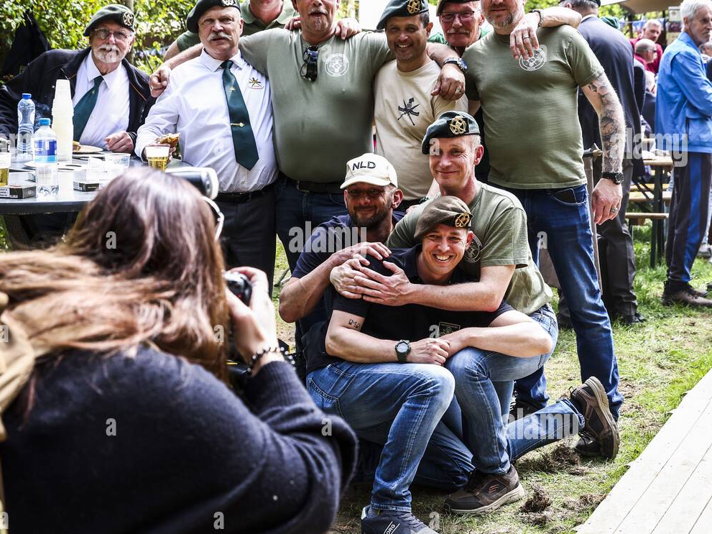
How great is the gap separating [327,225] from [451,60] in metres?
1.09

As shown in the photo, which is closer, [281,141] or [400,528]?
[400,528]

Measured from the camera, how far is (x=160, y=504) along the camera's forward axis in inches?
65.1

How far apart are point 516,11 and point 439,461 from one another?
217cm

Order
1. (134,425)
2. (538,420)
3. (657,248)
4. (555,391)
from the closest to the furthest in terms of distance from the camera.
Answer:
(134,425), (538,420), (555,391), (657,248)

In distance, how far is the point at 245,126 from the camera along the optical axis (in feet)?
16.0

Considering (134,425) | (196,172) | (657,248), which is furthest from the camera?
(657,248)

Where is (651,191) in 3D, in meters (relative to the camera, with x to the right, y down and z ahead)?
(2.98, -0.76, 9.73)

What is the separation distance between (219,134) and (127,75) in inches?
38.7

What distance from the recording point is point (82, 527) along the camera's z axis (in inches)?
64.0

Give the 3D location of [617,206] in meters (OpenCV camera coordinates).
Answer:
(1.32, -0.30, 4.86)

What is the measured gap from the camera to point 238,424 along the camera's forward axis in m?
1.67

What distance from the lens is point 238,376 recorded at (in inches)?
81.9

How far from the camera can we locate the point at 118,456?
1600 mm

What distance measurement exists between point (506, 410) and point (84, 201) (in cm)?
201

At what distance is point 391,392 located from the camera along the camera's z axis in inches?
147

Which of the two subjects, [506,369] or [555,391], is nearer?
[506,369]

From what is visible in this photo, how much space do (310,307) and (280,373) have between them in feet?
6.80

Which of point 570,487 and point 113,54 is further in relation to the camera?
point 113,54

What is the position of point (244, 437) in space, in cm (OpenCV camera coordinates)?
(-20, 30, 168)

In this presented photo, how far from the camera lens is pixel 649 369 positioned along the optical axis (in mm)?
5946

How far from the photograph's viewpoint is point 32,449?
5.16 feet

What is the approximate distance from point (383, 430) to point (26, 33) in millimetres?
4254
